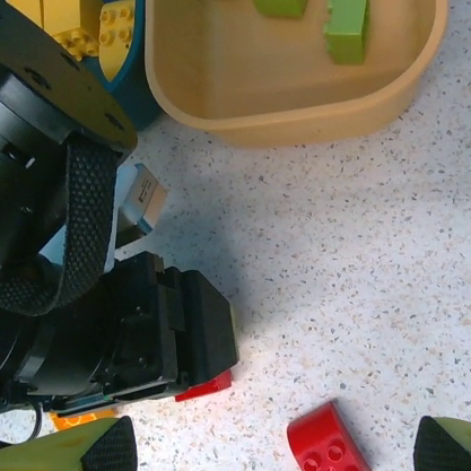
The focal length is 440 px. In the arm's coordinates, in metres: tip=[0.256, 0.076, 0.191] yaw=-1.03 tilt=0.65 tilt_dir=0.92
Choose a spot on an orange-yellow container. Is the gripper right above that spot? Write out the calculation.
Orange-yellow container: at (250, 78)
Going straight down, the gripper lands at: (356, 371)
Error right in the image ≈ -0.063 m
Error up in the image ≈ 0.198 m
Image right, in the arm's axes = (cos(yaw), sin(yaw)) = (cos(-1.03), sin(-1.03)) = (0.515, -0.857)
Image up, in the arm's axes = (-sin(yaw), cos(yaw)) = (0.857, 0.515)
Move = error right × image right + error up × image up = -0.063 × (0.515, -0.857) + 0.198 × (0.857, 0.515) = (0.137, 0.156) m
Target = tip + move = (0.256, 0.076) + (0.137, 0.156) = (0.393, 0.232) m
Length of the move = √(0.137² + 0.156²) = 0.208 m
Lined up (within 0.02 m)? 0.208 ≥ 0.02, so no
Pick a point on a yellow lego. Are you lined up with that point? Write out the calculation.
Yellow lego: at (69, 19)
Going straight down, the gripper lands at: (356, 371)
Error right in the image ≈ -0.187 m
Error up in the image ≈ 0.246 m
Image right, in the arm's axes = (cos(yaw), sin(yaw)) = (cos(-1.03), sin(-1.03)) = (0.515, -0.857)
Image up, in the arm's axes = (-sin(yaw), cos(yaw)) = (0.857, 0.515)
Move = error right × image right + error up × image up = -0.187 × (0.515, -0.857) + 0.246 × (0.857, 0.515) = (0.115, 0.287) m
Target = tip + move = (0.256, 0.076) + (0.115, 0.287) = (0.371, 0.363) m
Length of the move = √(0.115² + 0.287²) = 0.309 m
Lined up (within 0.02 m)? 0.309 ≥ 0.02, so no
